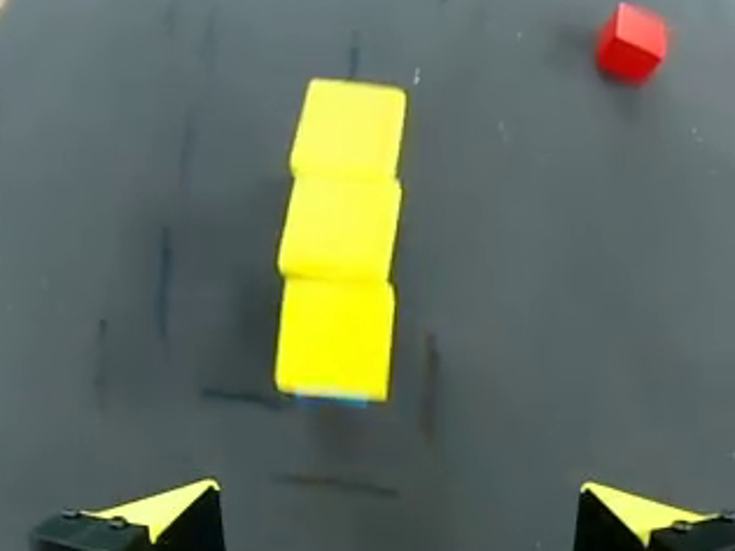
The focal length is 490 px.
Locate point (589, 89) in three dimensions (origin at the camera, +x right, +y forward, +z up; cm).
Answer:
(12.1, 24.0, 10.5)

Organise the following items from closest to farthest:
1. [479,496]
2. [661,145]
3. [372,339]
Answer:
[372,339] < [479,496] < [661,145]

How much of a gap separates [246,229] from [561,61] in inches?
7.61

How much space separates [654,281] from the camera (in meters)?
0.220

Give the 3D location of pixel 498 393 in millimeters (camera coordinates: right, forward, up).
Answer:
(59, 214, -53)

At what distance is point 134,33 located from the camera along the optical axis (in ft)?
0.839

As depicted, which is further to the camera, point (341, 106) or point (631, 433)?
point (631, 433)

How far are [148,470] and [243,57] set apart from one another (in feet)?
0.729

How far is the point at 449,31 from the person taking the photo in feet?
0.812

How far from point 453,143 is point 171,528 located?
209mm

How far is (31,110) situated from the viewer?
0.819 feet

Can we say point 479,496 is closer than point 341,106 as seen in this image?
No

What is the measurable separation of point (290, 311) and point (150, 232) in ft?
0.448

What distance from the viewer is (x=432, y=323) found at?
22.0 cm

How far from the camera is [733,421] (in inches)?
8.10

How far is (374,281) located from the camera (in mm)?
135

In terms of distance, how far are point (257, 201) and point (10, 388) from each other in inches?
7.06

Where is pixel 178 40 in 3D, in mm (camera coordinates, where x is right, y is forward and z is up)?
(-113, 253, 140)

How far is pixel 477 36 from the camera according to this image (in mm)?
247

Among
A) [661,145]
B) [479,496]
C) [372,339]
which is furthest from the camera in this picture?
[661,145]

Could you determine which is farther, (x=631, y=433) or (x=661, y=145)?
(x=661, y=145)

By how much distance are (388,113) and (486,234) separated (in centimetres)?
10.1

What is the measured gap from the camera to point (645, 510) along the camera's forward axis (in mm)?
76
